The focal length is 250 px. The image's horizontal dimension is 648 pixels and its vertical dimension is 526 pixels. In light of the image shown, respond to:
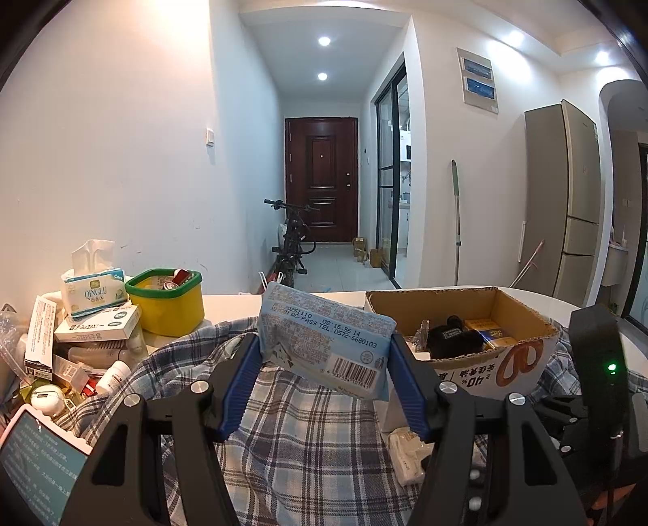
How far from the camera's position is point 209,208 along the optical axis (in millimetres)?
1192

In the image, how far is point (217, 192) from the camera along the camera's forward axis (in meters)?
1.272

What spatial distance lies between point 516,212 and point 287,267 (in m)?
1.919

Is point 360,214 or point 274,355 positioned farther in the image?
point 360,214

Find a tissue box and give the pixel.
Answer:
[93, 292]

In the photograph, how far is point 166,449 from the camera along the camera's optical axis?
0.137 m

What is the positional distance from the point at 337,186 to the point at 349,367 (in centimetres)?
412.4

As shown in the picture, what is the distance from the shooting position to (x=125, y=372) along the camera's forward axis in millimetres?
221

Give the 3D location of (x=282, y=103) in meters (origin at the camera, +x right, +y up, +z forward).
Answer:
(-0.644, 2.667, 3.214)

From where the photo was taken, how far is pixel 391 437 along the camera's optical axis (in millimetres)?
184

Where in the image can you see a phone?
(36, 457)

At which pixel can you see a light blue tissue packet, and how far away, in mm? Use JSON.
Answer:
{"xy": [324, 331], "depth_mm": 109}

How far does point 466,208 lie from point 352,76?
229.9 cm

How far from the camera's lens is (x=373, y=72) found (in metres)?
2.197

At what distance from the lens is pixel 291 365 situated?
0.110m

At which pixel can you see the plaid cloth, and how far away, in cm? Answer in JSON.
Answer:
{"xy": [308, 437], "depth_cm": 20.1}

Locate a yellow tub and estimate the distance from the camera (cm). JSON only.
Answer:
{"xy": [170, 311], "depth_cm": 33.3}

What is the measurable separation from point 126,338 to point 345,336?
13.16 inches

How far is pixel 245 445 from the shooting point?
177 mm

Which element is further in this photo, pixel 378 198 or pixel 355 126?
pixel 355 126

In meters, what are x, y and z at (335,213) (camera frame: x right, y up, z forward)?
(0.194, 1.009, 4.098)

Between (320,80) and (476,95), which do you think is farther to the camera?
(320,80)
